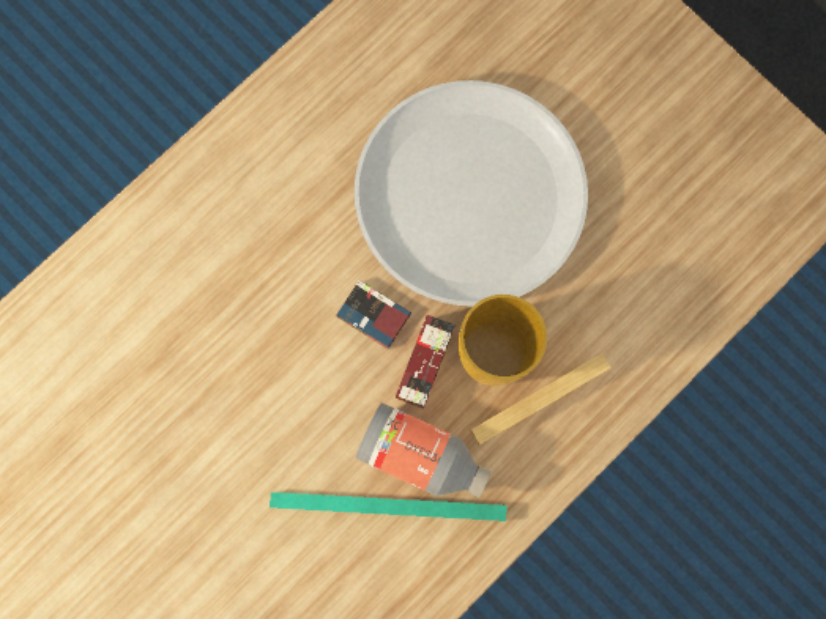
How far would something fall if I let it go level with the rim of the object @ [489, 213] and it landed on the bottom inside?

approximately 2.0 cm

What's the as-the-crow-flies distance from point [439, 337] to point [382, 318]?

approximately 6.8 cm

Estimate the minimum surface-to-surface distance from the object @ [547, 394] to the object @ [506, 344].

approximately 2.1 cm

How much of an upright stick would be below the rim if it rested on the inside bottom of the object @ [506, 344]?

approximately 9.5 cm

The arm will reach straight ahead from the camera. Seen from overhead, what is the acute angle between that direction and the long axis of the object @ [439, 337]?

approximately 18°

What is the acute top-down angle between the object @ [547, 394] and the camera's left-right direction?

approximately 30°

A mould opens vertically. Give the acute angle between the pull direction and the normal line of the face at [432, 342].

approximately 0°

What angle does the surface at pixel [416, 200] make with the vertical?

approximately 90°

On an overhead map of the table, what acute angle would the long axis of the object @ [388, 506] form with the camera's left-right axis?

approximately 3°

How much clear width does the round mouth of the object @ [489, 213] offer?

approximately 24.4 cm

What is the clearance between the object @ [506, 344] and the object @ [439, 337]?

approximately 1.0 cm

